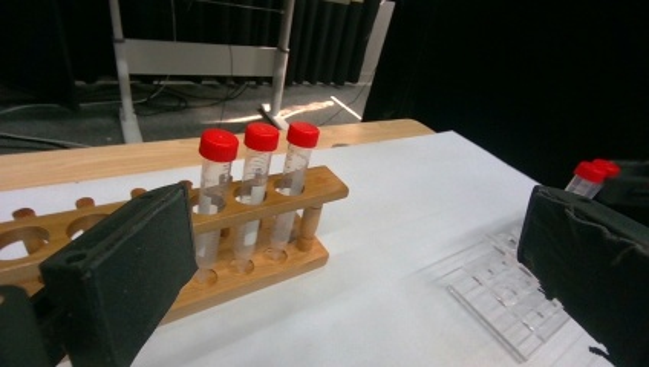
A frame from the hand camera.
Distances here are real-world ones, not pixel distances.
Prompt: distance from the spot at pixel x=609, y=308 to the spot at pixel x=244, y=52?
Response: 176cm

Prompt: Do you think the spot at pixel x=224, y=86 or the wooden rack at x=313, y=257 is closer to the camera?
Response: the wooden rack at x=313, y=257

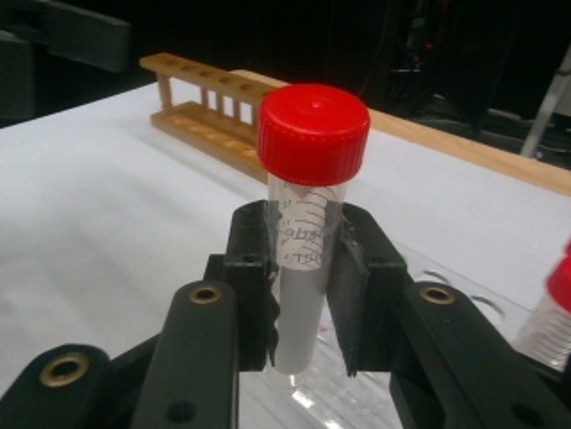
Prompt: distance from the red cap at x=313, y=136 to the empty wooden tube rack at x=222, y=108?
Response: 44cm

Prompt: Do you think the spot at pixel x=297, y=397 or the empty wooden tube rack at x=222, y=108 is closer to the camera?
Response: the spot at pixel x=297, y=397

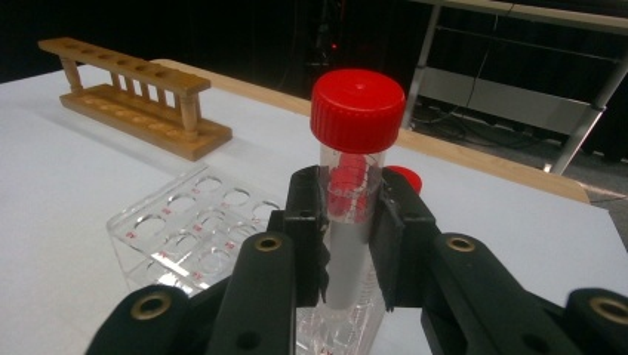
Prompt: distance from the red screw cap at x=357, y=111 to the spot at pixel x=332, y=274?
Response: 6cm

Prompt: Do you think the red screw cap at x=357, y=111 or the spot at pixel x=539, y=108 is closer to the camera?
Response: the red screw cap at x=357, y=111

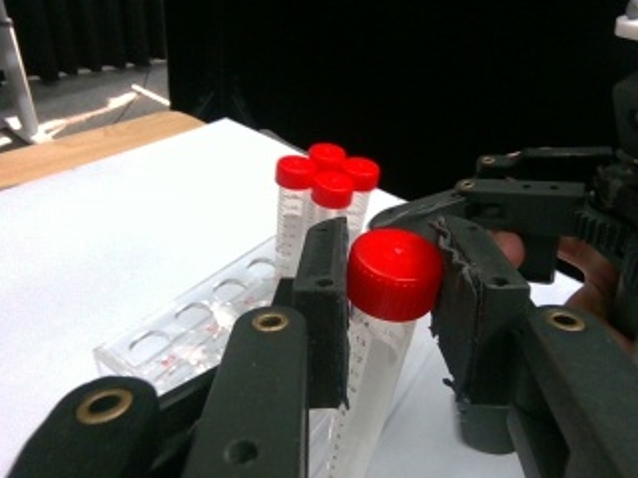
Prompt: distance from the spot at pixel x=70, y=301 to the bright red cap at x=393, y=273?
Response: 27cm

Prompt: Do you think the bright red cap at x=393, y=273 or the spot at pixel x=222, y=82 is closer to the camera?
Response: the bright red cap at x=393, y=273

